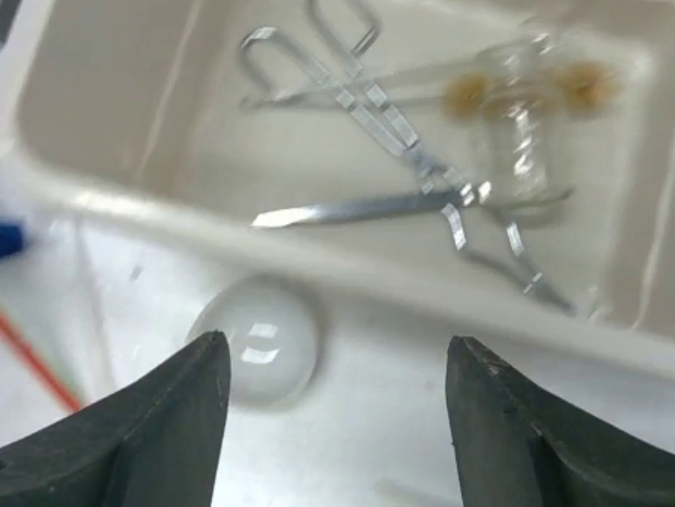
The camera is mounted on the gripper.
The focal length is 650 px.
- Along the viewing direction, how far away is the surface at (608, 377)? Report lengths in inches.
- 13.5in.
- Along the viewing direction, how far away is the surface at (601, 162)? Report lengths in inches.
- 14.2in.
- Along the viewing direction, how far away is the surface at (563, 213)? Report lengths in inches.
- 14.0in.
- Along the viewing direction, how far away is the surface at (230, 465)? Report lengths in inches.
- 13.5in.
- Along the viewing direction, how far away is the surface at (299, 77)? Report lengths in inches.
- 14.7in.
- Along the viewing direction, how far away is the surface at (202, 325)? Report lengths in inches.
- 13.7in.
